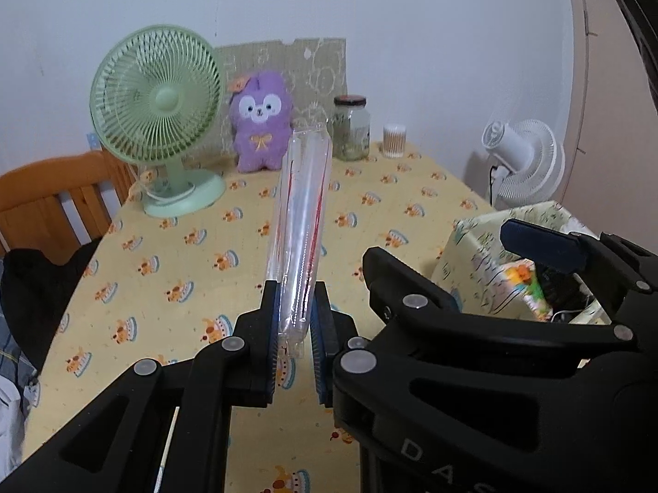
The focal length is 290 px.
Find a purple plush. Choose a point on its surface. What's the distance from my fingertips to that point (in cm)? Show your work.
Where the fingertips would meet: pixel (290, 290), depth: about 13.1 cm
Purple plush: pixel (261, 108), depth: about 56.7 cm
Forward = object depth - fingertip depth = 56.7 - 13.1 = 43.6 cm
Right of the fingertips: about -6.3 cm
Down from the fingertips: about -26.0 cm
Distance = sqrt(forward^2 + right^2 + down^2) = sqrt(43.6^2 + (-6.3)^2 + (-26.0)^2) = 51.2 cm
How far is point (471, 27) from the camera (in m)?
0.57
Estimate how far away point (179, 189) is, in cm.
51.5
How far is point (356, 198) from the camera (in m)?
0.49
